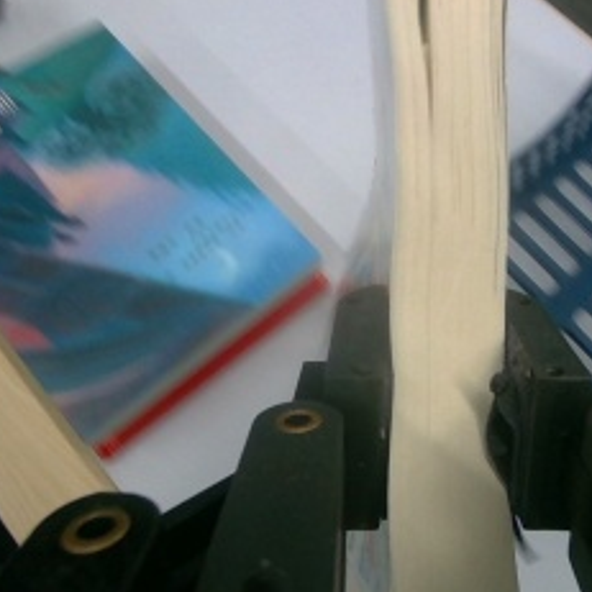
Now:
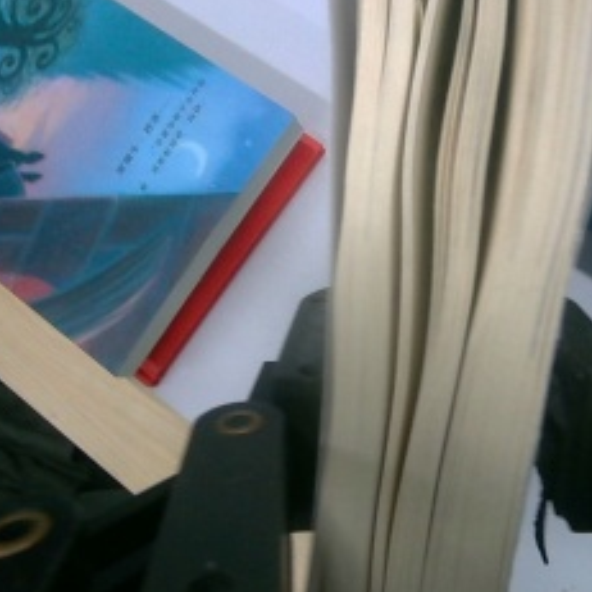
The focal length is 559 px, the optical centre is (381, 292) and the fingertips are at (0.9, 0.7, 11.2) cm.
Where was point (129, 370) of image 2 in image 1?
[96, 438]
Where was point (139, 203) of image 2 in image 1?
[162, 290]
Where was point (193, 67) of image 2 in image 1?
[244, 192]
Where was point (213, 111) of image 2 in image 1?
[253, 232]
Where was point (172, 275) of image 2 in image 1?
[171, 360]
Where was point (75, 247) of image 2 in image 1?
[84, 311]
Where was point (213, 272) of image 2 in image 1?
[208, 367]
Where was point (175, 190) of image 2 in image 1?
[200, 288]
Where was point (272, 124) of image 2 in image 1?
[299, 257]
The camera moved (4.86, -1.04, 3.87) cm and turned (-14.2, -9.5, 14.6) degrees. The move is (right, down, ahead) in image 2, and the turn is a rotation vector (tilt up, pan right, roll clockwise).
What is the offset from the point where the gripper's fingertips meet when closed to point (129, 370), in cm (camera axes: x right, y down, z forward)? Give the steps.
Match in image 1: (96, 438)
Lens distortion: small
Without the rotation = (96, 438) rotated by (14.2, 9.5, -14.6) degrees = (237, 342)
Shift in x = 237 − 129 = 108 px
Pixels from centre = 237 − 381 = -144 px
Depth = (focal length × move right − pixels from centre × move ahead) / shift = (559 × 4.86 − (-144) × 3.87) / 108 = (2716.74 − (-557.28)) / 108 = 3274.02 / 108 = 30.3 cm
Right of the camera = (x − centre x) × depth / focal length = (129 − 381) × 30.3 / 559 = -13.7 cm
Down from the camera = (y − centre y) × depth / focal length = (370 − 292) × 30.3 / 559 = 4.2 cm
Offset = (right, down, depth) − fingertips = (-13.7, 4.2, 30.3) − (0.9, 0.7, 11.2) = (-14.6, 3.5, 19.1) cm
Between the fingers? no
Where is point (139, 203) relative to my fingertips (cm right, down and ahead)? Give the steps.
Match in image 1: (162, 290)
Lens distortion: small
Without the rotation = (162, 290) rotated by (14.2, 9.5, -14.6) degrees = (248, 196)
Shift in x = 248 − 139 = 109 px
Pixels from centre = 248 − 381 = -133 px
Depth = (focal length × move right − pixels from centre × move ahead) / shift = (559 × 4.86 − (-133) × 3.87) / 109 = (2716.74 − (-514.71)) / 109 = 3231.45 / 109 = 29.6 cm
Right of the camera = (x − centre x) × depth / focal length = (139 − 381) × 29.6 / 559 = -12.8 cm
Down from the camera = (y − centre y) × depth / focal length = (203 − 292) × 29.6 / 559 = -4.7 cm
Offset = (right, down, depth) − fingertips = (-12.8, -4.7, 29.6) − (0.9, 0.7, 11.2) = (-13.7, -5.4, 18.4) cm
Between the fingers? no
